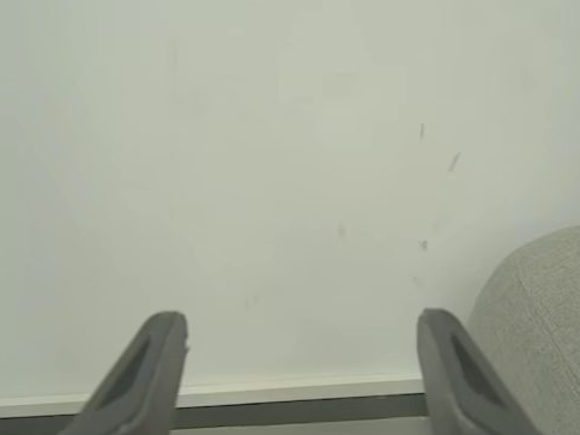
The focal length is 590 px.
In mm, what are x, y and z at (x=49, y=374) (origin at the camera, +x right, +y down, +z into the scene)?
(-307, 199, 744)

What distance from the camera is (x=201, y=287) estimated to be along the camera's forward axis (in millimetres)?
670

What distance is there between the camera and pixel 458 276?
63.6 centimetres

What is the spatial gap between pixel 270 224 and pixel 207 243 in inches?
2.90

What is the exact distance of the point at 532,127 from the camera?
1.858ft

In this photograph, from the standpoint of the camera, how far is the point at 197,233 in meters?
0.645

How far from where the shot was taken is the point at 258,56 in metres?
0.568

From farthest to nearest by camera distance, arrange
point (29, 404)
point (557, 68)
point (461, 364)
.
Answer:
point (29, 404) > point (557, 68) > point (461, 364)

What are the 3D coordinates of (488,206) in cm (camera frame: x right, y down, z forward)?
(20.5, -1.3, 60.1)

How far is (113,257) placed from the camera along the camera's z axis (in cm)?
66.6

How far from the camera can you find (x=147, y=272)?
66.9cm

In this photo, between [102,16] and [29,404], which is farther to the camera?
[29,404]

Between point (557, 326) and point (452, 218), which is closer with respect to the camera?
point (557, 326)

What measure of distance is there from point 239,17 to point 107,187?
0.220 m

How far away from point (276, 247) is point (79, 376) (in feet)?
1.056

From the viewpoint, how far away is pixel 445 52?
21.64 inches

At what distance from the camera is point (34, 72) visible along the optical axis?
0.595 m

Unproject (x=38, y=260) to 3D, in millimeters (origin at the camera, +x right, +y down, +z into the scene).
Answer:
(-283, 48, 678)

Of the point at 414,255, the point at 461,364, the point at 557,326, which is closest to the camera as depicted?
the point at 461,364

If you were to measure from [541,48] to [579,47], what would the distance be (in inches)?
1.35

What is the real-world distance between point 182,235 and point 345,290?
0.621 ft

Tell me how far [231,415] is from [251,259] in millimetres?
230
